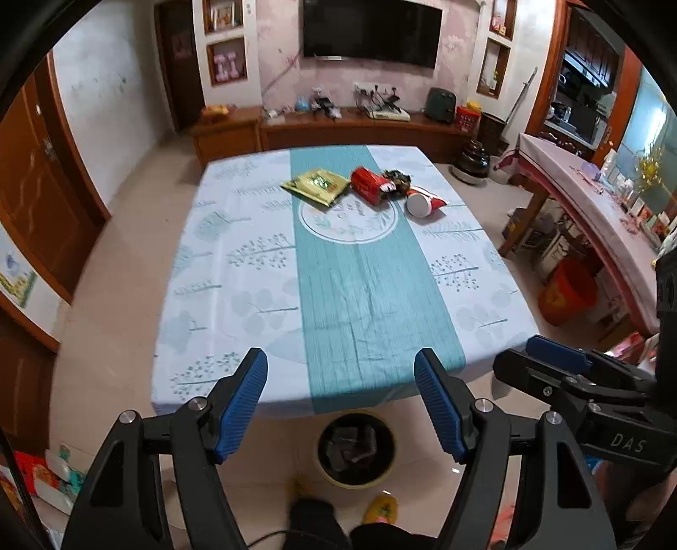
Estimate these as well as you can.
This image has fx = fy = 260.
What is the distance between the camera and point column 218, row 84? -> 137.6 centimetres
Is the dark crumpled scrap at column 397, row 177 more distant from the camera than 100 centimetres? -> no
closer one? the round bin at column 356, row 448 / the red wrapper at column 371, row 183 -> the red wrapper
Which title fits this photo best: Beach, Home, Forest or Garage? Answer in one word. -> Home
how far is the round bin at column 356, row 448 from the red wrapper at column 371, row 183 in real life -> 78.5 centimetres
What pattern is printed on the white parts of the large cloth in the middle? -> Leaves and plant sprigs
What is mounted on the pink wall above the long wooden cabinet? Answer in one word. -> Television
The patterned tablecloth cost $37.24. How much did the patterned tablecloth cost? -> The patterned tablecloth cost $37.24.
